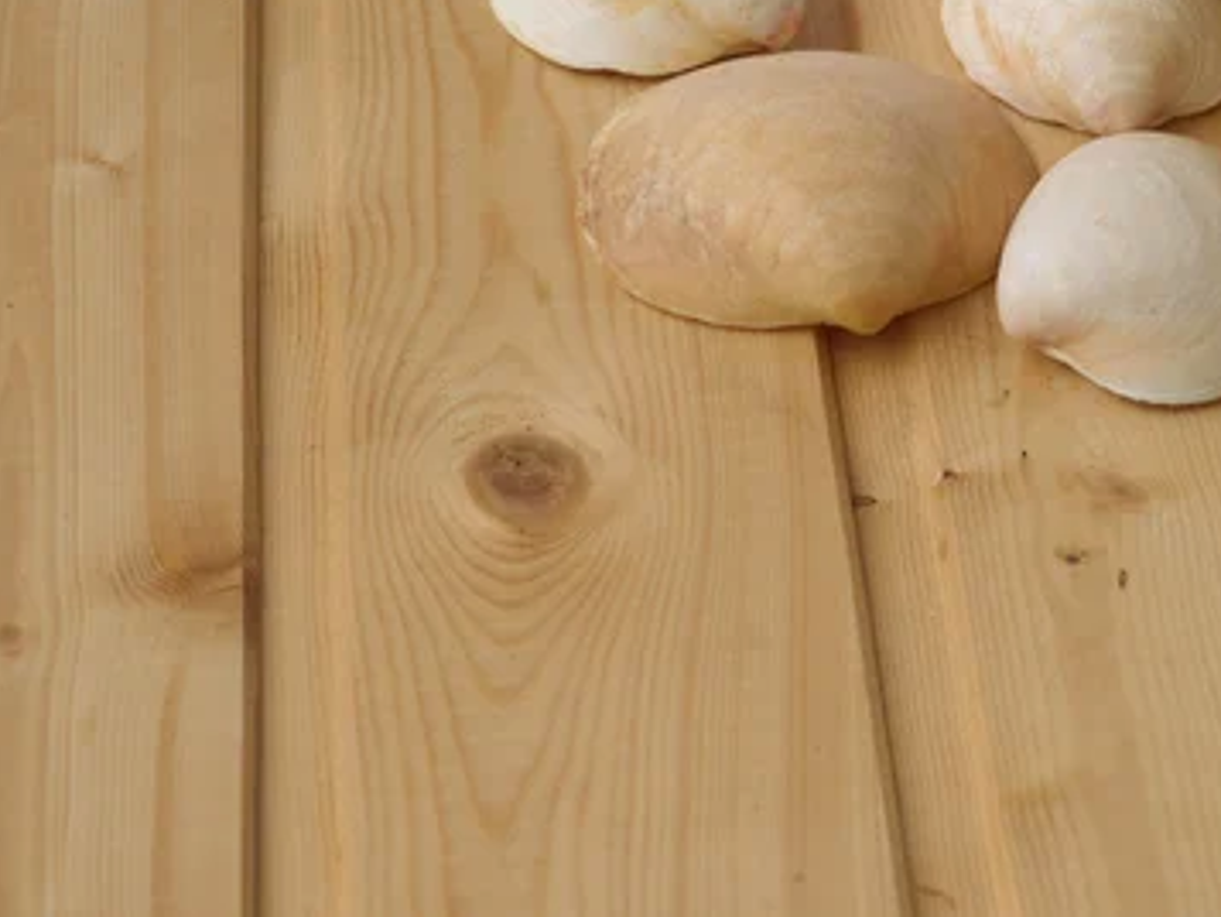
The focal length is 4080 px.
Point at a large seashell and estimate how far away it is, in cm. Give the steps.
Position in the image: (802, 193)
Endpoints: (579, 203), (1031, 179)
Size in pixels = √((1031 − 579)² + (203 − 179)²) = 453 px
Real size ≈ 7.3 cm
Distance from the camera = focal length × real size ÷ size in pixels = 4080 × 7.3 ÷ 453 = 65.7 cm
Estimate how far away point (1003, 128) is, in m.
0.680
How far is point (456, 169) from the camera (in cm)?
68.9
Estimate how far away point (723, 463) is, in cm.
64.1
